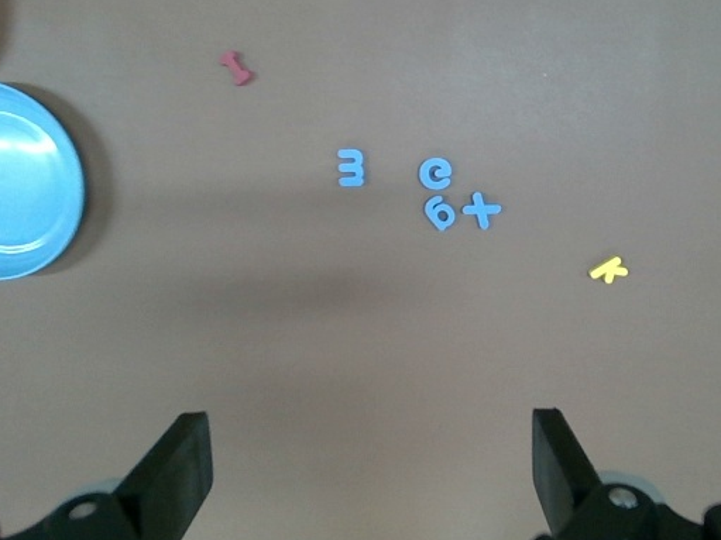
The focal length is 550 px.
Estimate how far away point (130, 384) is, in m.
0.600
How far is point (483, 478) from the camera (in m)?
0.619
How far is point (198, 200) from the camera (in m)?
0.564
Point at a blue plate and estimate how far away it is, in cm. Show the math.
Position in the image: (19, 174)
Endpoints: (19, 92), (19, 277)
Size in the image = 277 - 92 = 185 px
Real size ≈ 18.7 cm
Distance = focal length · real size / size in the image = 550 · 18.7 / 185 = 55.6 cm
